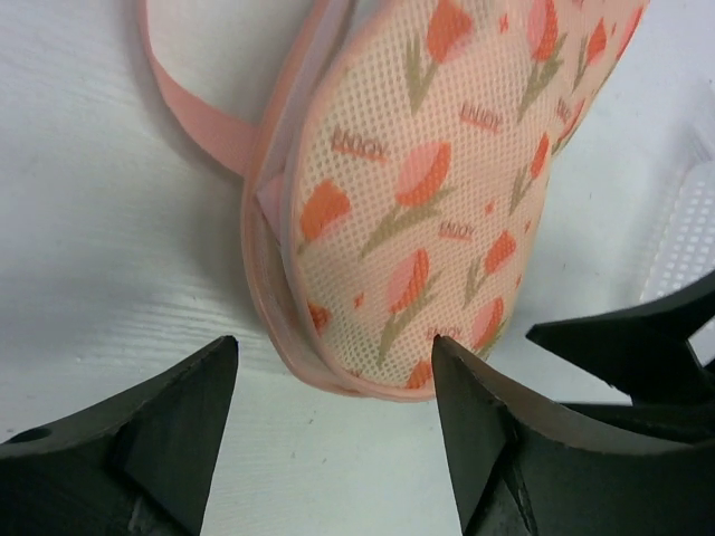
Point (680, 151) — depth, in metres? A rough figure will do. 0.46 metres
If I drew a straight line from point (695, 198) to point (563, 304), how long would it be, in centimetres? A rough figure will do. 22 centimetres
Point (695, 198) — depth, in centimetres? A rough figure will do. 46 centimetres
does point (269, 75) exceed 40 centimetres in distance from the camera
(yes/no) no
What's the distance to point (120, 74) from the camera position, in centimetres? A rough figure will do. 16 centimetres
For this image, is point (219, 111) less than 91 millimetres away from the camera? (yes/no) no
